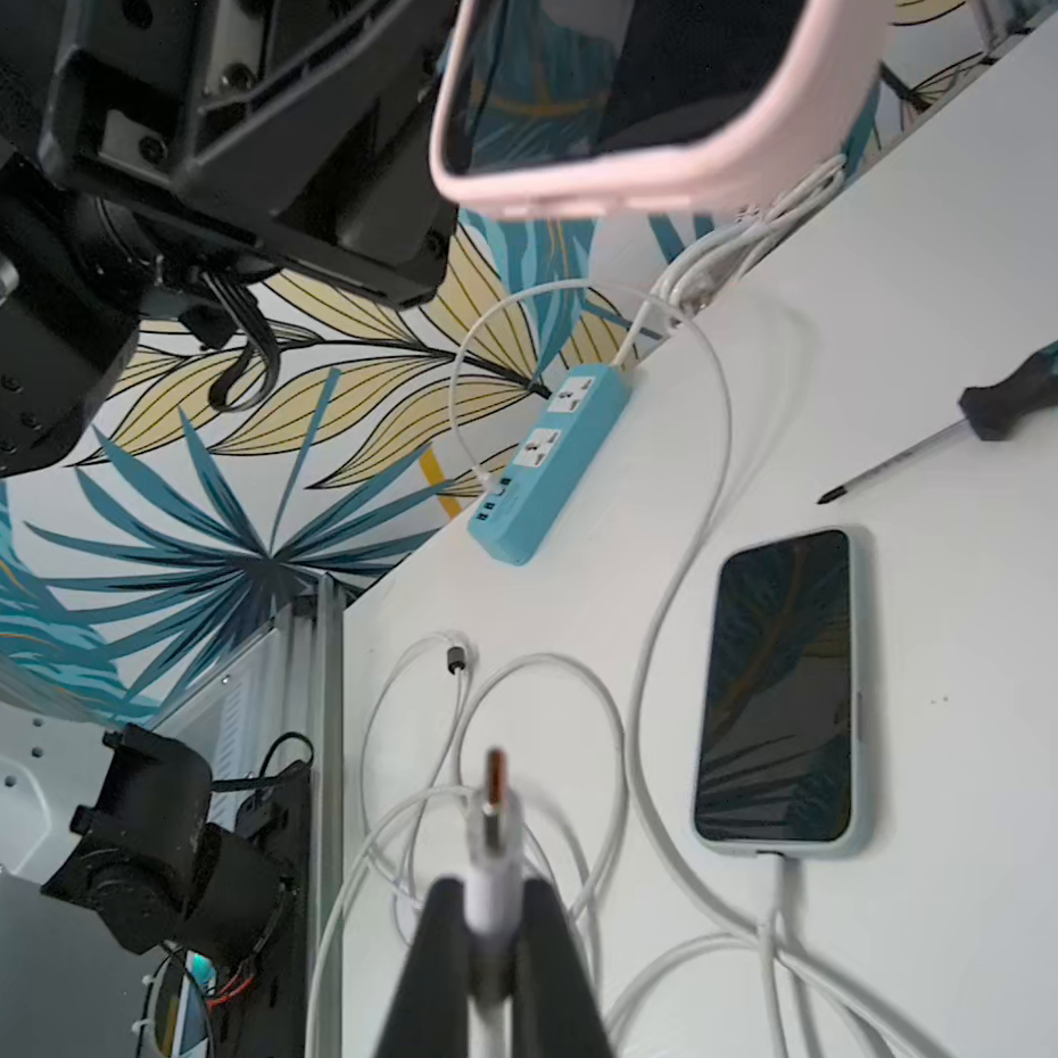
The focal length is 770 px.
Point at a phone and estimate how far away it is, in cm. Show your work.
Location: (782, 767)
Endpoints: (775, 542), (782, 851)
Size in pixels = √((782 − 775)² + (851 − 542)²) = 309 px
Physical size ≈ 14.5 cm
Distance = focal length × physical size / size in pixels = 770 × 14.5 / 309 = 36.1 cm
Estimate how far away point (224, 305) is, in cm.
24.3
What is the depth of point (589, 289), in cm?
66.7
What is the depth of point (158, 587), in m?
0.74
